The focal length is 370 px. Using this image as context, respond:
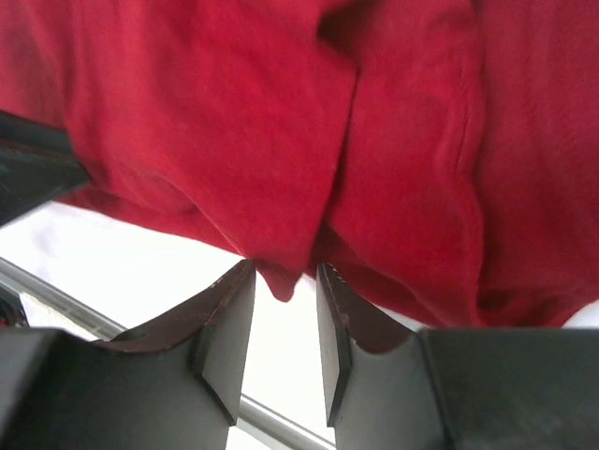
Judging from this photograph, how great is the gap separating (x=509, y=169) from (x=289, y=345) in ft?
0.458

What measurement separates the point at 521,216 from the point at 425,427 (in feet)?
0.317

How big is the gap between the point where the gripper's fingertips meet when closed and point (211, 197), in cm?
4.6

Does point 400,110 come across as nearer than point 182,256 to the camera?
Yes

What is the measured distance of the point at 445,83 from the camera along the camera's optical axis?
0.110 m

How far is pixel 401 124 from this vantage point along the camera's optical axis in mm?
120

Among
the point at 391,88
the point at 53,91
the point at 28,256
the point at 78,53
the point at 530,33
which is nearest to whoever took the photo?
the point at 530,33

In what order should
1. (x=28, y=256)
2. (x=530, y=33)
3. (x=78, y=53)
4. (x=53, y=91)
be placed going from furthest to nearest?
(x=28, y=256), (x=53, y=91), (x=78, y=53), (x=530, y=33)

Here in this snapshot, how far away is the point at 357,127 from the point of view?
12.8cm

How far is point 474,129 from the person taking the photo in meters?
0.109

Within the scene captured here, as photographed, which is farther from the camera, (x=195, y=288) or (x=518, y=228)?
(x=195, y=288)

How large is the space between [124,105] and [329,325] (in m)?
0.152

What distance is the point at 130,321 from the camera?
0.296 metres

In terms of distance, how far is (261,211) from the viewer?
0.499ft

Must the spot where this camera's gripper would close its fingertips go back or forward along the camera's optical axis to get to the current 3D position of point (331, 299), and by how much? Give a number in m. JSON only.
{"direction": "back", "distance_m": 0.048}

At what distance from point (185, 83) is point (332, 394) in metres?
0.136

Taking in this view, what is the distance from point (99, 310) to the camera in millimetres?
322

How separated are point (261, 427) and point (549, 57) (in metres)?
0.250

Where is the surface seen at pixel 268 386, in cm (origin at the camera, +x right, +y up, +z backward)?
(-1.9, -9.6, -22.4)

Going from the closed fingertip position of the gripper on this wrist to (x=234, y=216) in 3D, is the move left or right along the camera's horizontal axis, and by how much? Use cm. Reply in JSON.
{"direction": "left", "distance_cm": 2.2}

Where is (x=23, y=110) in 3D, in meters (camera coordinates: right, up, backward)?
(-0.189, 0.082, -0.248)

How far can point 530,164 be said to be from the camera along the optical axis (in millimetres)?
107

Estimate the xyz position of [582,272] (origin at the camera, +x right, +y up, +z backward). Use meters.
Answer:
(0.084, -0.012, -0.107)

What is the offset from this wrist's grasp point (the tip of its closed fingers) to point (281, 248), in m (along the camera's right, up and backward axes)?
(-0.001, 0.009, -0.002)

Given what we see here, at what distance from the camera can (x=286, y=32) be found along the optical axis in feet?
0.416

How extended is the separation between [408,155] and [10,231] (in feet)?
1.383

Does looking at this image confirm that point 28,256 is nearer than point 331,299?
No
